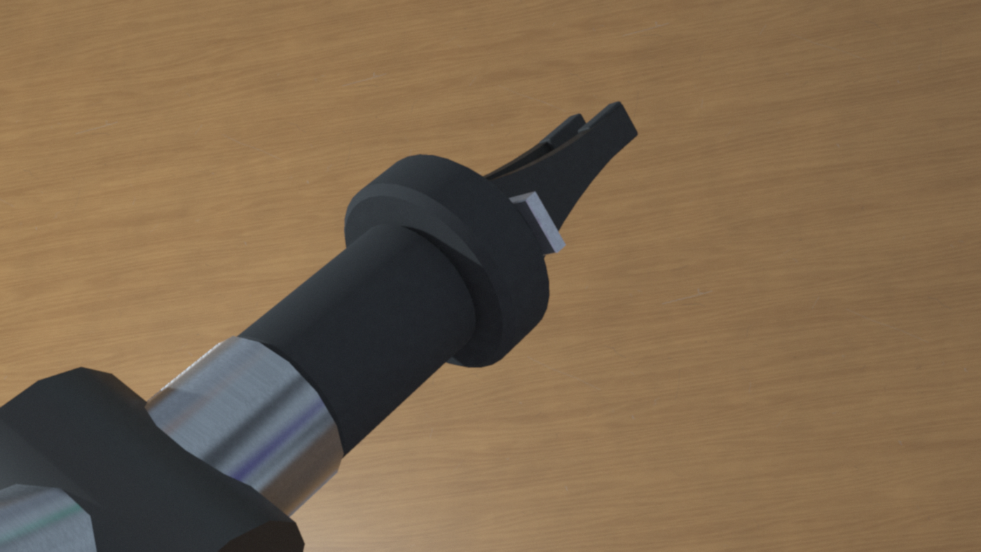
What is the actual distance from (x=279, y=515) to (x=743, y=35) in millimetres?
1218

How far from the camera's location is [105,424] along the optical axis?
0.43 metres

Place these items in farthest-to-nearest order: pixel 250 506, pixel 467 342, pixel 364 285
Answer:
pixel 467 342 → pixel 364 285 → pixel 250 506

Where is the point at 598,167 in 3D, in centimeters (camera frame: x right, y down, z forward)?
(4.2, -4.3, 57.3)

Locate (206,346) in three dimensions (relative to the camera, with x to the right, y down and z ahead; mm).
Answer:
(-300, 74, 1540)

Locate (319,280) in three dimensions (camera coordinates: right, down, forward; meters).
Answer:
(-0.059, 0.002, 0.499)

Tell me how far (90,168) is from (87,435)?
1.28 metres

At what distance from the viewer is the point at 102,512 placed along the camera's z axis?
0.41 metres

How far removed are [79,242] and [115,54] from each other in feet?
0.79

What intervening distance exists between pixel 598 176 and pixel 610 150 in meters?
0.95

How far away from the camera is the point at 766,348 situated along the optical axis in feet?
4.67

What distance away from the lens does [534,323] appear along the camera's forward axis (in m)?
0.54

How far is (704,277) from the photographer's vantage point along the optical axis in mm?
1464

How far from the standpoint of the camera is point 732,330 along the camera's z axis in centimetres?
143.8

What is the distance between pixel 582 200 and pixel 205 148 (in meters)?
0.43

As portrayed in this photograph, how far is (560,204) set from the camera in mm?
556

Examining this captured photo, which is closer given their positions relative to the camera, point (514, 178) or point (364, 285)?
point (364, 285)

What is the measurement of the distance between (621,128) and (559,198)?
49 mm

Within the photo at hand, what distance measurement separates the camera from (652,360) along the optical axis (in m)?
1.44

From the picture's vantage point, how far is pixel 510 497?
141.6 centimetres

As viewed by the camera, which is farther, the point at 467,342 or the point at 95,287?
the point at 95,287

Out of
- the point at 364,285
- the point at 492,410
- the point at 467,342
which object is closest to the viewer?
the point at 364,285
